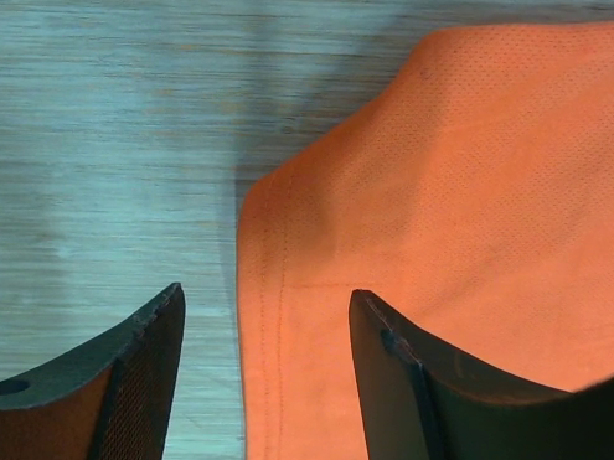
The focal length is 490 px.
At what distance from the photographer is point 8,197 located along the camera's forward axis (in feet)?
0.54

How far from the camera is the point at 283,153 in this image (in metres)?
0.16

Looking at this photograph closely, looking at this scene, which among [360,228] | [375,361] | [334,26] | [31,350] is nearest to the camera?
[375,361]

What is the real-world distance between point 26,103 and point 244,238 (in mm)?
82

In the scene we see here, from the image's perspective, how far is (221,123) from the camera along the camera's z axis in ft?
0.51

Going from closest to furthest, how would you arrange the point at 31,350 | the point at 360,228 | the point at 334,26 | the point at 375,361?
the point at 375,361, the point at 334,26, the point at 360,228, the point at 31,350

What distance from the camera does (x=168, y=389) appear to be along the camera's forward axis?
0.12 metres

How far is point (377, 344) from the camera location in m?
0.11

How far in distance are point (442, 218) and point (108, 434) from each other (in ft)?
0.43

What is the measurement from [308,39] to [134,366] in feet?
0.34

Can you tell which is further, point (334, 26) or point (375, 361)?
point (334, 26)

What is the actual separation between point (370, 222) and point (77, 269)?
11.2 centimetres

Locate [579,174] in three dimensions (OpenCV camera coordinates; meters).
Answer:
(0.092, -0.019, 0.169)

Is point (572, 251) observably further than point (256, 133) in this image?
Yes

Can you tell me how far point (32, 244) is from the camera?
17.5 centimetres

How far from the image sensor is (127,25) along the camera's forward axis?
137 millimetres

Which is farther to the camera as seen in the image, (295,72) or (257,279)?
(257,279)

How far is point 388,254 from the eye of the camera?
18.0cm

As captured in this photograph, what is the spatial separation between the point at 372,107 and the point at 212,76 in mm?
49

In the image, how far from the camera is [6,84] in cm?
14.4

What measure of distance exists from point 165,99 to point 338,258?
0.08 metres

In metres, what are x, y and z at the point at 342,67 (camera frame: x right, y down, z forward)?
(0.011, -0.049, 0.147)

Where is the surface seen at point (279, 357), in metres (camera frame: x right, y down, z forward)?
(-0.012, 0.055, 0.208)
